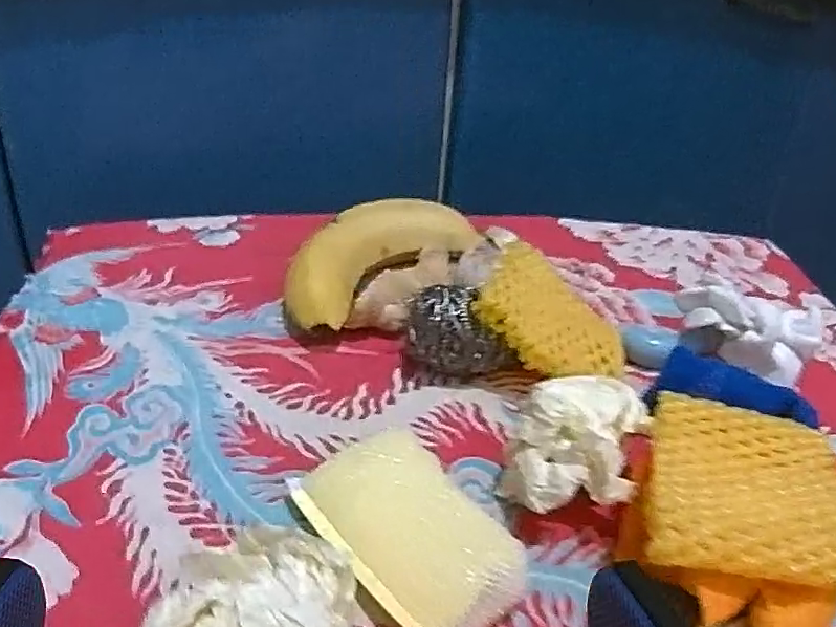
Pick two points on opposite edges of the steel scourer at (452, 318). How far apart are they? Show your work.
True size ≈ 4.7 cm
Opposite edges: (444, 284), (467, 381)
Size in the image = √((467 − 444)² + (381 − 284)²) = 100 px
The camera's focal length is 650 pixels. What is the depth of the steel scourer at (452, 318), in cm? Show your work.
Depth = focal length × true size / size in the image = 650 × 4.7 / 100 = 30.6 cm
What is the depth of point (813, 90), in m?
0.555
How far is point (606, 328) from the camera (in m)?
0.304
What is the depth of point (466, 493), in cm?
22.8
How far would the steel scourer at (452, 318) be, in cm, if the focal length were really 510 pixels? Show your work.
Depth = focal length × true size / size in the image = 510 × 4.7 / 100 = 24.0 cm
